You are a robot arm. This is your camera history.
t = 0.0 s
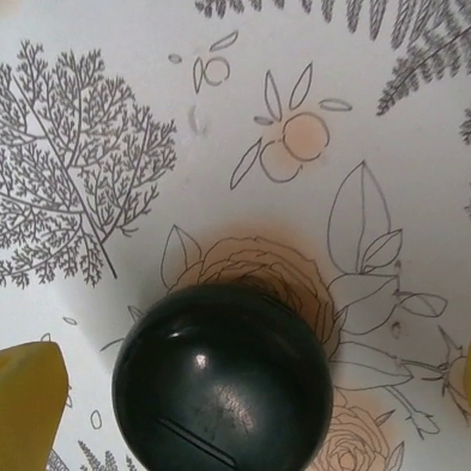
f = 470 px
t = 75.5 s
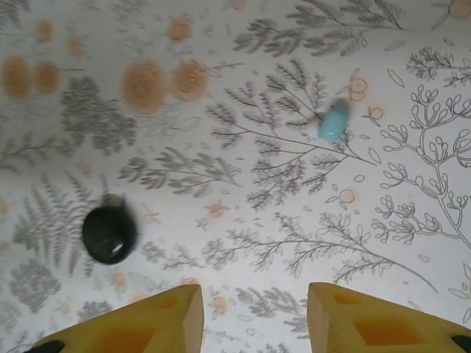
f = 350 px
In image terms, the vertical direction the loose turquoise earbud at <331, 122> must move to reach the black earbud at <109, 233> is down.
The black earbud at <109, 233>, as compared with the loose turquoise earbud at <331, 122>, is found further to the left in the image.
